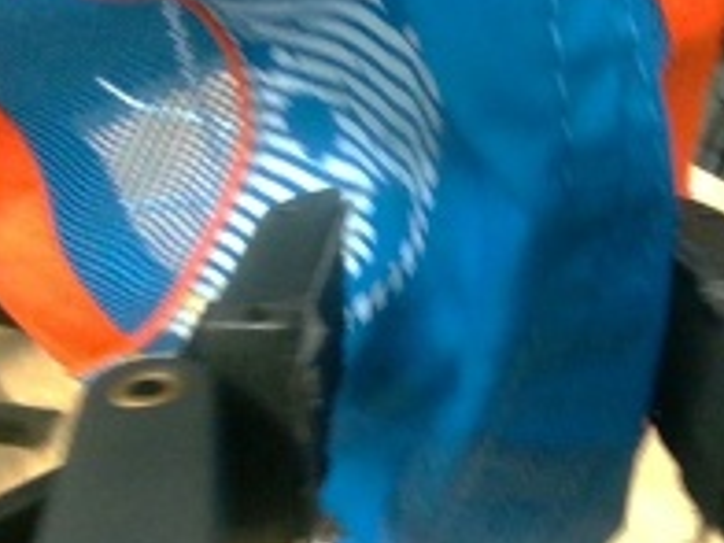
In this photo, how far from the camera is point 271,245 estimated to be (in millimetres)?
89

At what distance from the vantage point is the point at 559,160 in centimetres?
7.4

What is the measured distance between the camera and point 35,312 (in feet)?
0.590

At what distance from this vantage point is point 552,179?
7.5cm

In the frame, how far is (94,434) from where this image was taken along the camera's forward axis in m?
0.067

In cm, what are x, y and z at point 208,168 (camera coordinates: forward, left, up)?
(13.8, 2.6, 1.8)

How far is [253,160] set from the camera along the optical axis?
130mm

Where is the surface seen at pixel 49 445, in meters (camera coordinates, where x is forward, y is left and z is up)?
(0.444, 0.166, -0.092)

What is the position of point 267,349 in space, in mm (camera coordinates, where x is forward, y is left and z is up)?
(74, 8, -7)

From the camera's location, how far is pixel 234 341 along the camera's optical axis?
0.074m

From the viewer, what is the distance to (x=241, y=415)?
0.077m

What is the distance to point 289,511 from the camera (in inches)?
3.18
